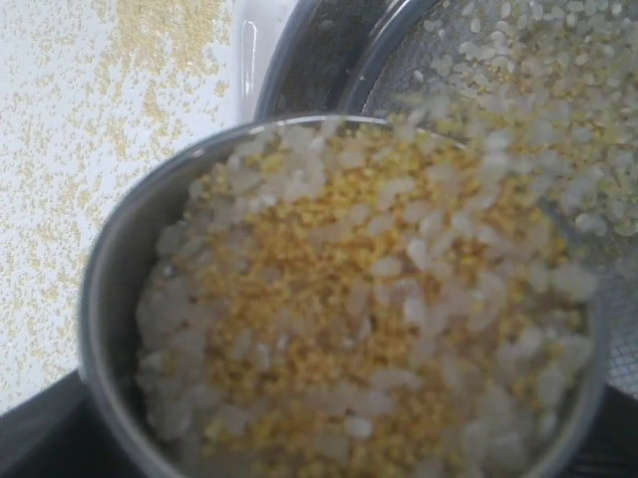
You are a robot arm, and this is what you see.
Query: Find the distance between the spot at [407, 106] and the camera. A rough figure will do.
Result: roughly 18cm
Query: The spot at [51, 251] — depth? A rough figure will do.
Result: roughly 33cm
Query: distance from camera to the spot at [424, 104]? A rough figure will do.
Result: roughly 18cm
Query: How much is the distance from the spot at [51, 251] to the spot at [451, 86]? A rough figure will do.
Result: roughly 28cm
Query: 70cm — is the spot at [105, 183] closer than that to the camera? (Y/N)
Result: Y
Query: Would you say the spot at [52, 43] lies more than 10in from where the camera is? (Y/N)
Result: Y
